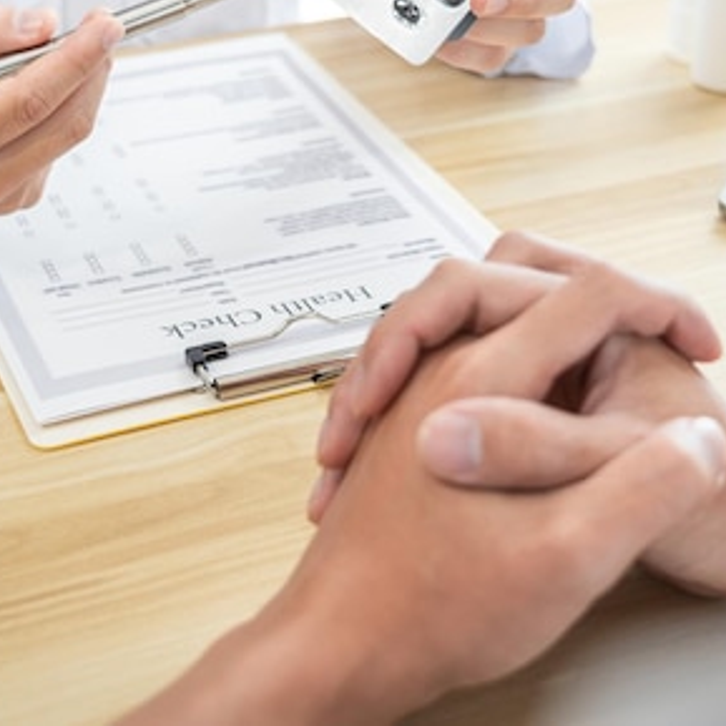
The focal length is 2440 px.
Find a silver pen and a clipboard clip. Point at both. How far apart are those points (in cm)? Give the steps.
Silver pen: pixel (23, 56), depth ≈ 94.7 cm
Clipboard clip: pixel (270, 375), depth ≈ 89.9 cm
Difference in the image plane ≈ 15.4 cm
Depth difference = 94.7 − 89.9 = 4.8 cm
Total distance = √(difference in the image plane² + depth difference²) = √(15.4² + 4.8²) = 16.1 cm
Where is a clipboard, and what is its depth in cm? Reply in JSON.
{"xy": [202, 244], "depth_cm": 98.6}
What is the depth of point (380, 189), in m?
1.027
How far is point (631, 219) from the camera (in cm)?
100.7
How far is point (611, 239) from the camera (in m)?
0.992
